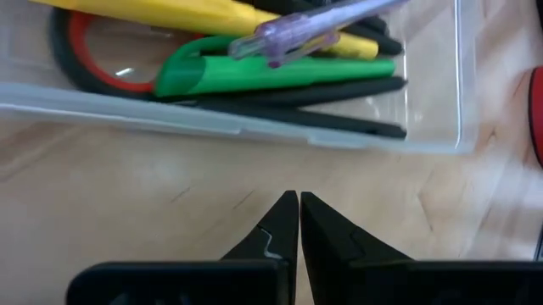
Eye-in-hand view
The red-handled scissors at pixel <94, 68> has a depth from the camera of 3.3 in.
The distance from the camera to the spot at pixel <489, 119> is 10.9 in.
The camera is separated from the spot at pixel <335, 146> by 5.9 in.
